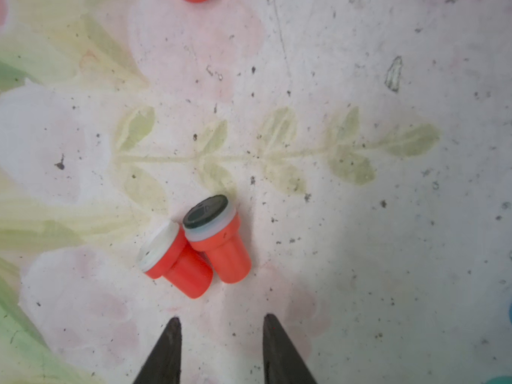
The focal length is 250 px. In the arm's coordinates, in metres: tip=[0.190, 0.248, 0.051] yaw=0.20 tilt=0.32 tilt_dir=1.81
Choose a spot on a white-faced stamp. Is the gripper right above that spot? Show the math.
White-faced stamp: pixel (174, 264)
Going straight down, the gripper lands at: (221, 275)
Offset right in the picture: about -0.021 m
Offset up in the picture: about 0.016 m
Picture right, in the arm's axes = (cos(yaw), sin(yaw)) = (cos(0.20), sin(0.20)) = (0.980, 0.199)
Picture up, in the arm's axes = (-sin(yaw), cos(yaw)) = (-0.199, 0.980)
Move = offset right * picture right + offset up * picture up = -0.021 * (0.980, 0.199) + 0.016 * (-0.199, 0.980) = (-0.024, 0.012) m
Goal = tip + move = (0.190, 0.248) + (-0.024, 0.012) = (0.166, 0.260) m
Length of the move = sqrt((-0.024)^2 + 0.012^2) = 0.027 m
Lined up (within 0.02 m)? 0.027 >= 0.02, so no
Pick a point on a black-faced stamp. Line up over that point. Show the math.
Black-faced stamp: pixel (221, 251)
Going straight down, the gripper lands at: (221, 275)
Offset right in the picture: about 0.000 m
Offset up in the picture: about 0.021 m
Picture right, in the arm's axes = (cos(yaw), sin(yaw)) = (cos(0.20), sin(0.20)) = (0.980, 0.199)
Picture up, in the arm's axes = (-sin(yaw), cos(yaw)) = (-0.199, 0.980)
Move = offset right * picture right + offset up * picture up = 0.000 * (0.980, 0.199) + 0.021 * (-0.199, 0.980) = (-0.004, 0.021) m
Goal = tip + move = (0.190, 0.248) + (-0.004, 0.021) = (0.186, 0.269) m
Length of the move = sqrt((-0.004)^2 + 0.021^2) = 0.021 m
Lined up already (within 0.02 m)? 0.021 >= 0.02, so no
